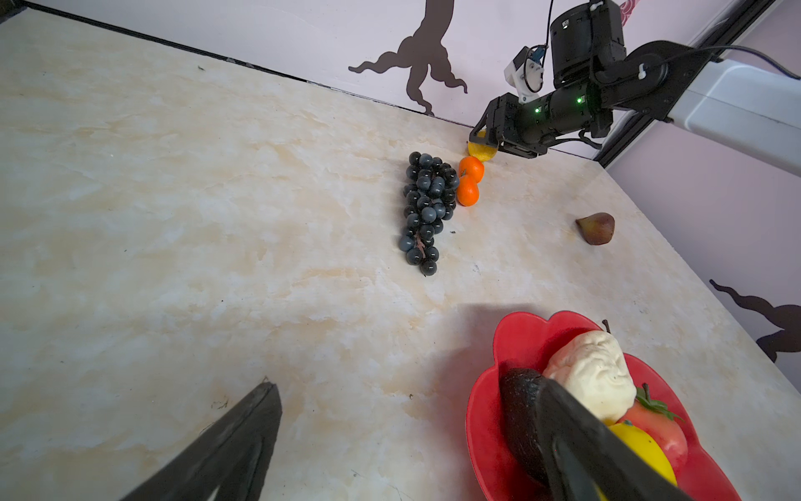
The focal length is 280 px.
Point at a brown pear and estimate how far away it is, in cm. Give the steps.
Position in the image: (598, 228)
Edges: (592, 214), (601, 244)
Size in pixels = √((601 − 592)² + (244 − 214)²) = 31 px
Real size ≈ 5.1 cm
Depth = focal length × real size ÷ size in pixels = 280 × 5.1 ÷ 31 = 46.1 cm
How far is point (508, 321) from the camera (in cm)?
26.3
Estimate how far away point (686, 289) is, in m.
0.52
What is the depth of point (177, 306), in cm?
21.9
